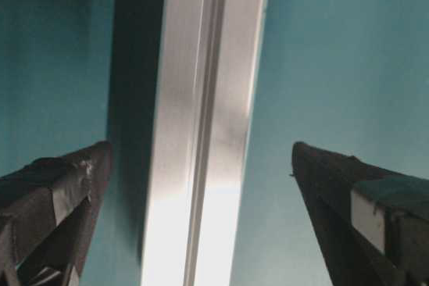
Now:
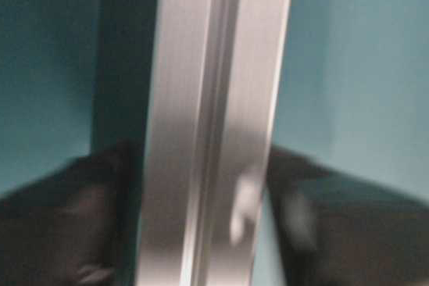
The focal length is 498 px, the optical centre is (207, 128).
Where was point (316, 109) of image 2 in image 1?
[299, 79]
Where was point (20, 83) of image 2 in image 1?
[53, 57]
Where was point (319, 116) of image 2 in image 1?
[301, 85]
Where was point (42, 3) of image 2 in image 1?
out of view
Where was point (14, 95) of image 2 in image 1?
[48, 67]
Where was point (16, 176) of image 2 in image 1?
[49, 135]
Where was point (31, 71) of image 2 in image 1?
[62, 47]
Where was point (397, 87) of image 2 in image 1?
[367, 61]
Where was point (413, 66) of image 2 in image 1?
[381, 42]
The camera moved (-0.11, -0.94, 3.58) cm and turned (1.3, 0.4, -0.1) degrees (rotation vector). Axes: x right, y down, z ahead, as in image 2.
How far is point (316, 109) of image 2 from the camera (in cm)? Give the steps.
In image 1: (299, 79)
Lens distortion: small
Corrected for the turn = (299, 79) rotated by (-1.3, -0.4, 0.1) degrees = (295, 91)
Parallax in x = 295 - 316 = -21 px
Pixels from centre = 295 - 207 = 88 px
Depth = (focal length * move right - pixels from centre * move ahead) / parallax = (498 * (-0.11) - 88 * 3.58) / (-21) = (-54.78 - 315.04) / (-21) = -369.82 / (-21) = 17.6 cm
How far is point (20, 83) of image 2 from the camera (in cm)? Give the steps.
In image 1: (53, 57)
Lens distortion: small
Corrected for the turn = (53, 57) rotated by (-1.3, -0.4, 0.1) degrees = (50, 68)
Parallax in x = 50 - 20 = 30 px
Pixels from centre = 50 - 207 = -157 px
Depth = (focal length * move right - pixels from centre * move ahead) / parallax = (498 * (-0.11) - (-157) * 3.58) / 30 = (-54.78 - (-562.06)) / 30 = 507.28 / 30 = 16.9 cm
